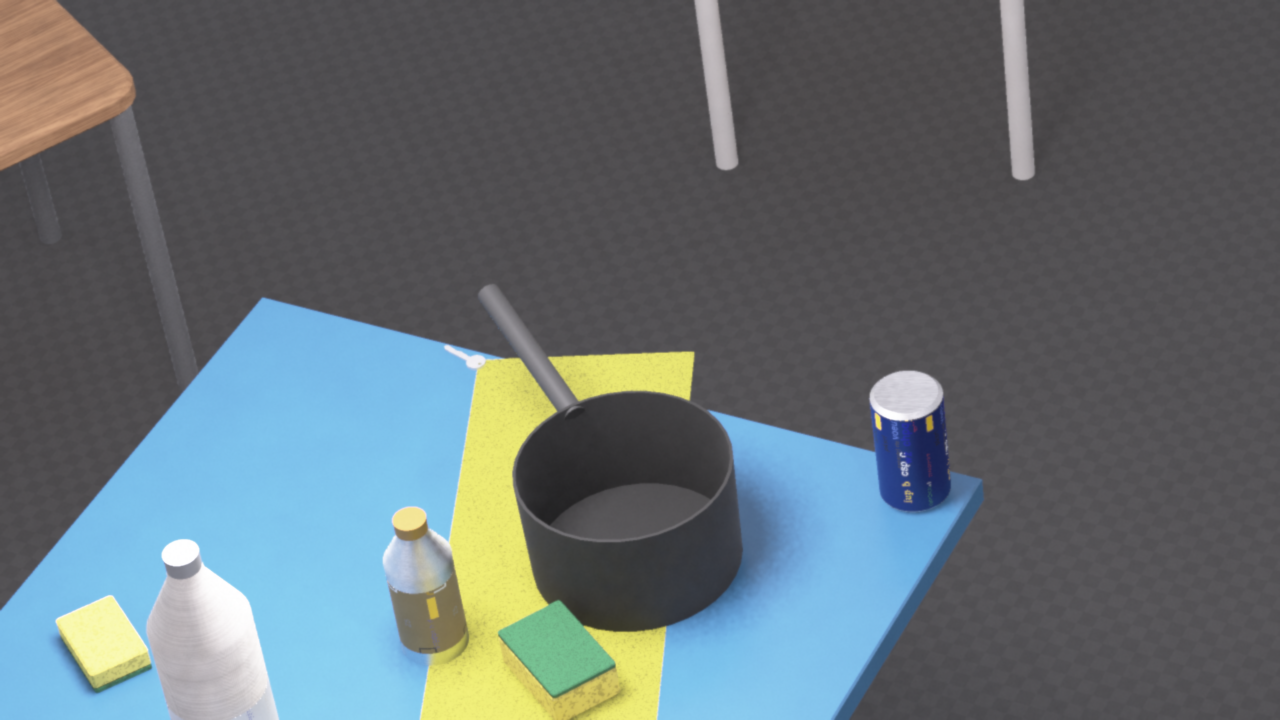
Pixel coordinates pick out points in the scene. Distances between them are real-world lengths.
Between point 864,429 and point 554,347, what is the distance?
41.9cm

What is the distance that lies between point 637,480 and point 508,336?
0.591ft

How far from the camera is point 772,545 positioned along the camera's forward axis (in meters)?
3.603

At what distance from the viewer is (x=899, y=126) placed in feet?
16.585

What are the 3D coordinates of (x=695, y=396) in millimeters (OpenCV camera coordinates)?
(66, 44, 4708)

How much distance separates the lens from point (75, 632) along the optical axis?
3586 millimetres

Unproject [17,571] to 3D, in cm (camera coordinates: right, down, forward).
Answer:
(-72.8, 24.7, 461.6)

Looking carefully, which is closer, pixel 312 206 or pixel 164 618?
pixel 164 618

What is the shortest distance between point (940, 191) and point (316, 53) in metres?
0.919

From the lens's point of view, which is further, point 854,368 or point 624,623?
point 854,368

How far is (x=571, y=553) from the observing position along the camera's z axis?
11.446 ft

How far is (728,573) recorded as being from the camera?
3559 millimetres

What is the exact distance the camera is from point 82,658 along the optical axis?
11.678ft

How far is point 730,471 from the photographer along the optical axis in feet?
11.527

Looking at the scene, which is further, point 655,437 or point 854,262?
point 854,262

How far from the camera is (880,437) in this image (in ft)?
11.697

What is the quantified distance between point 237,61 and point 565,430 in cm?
184.2
